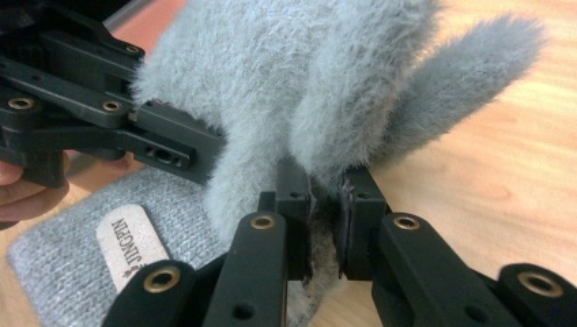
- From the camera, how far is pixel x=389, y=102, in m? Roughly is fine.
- 0.08 metres or so.
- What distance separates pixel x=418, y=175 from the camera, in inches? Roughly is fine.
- The depth is 9 inches.
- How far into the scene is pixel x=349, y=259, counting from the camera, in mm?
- I'd estimate 81 millimetres.
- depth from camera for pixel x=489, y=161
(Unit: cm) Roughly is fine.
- It's 21 centimetres away.
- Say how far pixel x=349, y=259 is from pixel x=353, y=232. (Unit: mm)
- Close to 9 millimetres.
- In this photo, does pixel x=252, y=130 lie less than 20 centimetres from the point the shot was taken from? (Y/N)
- Y
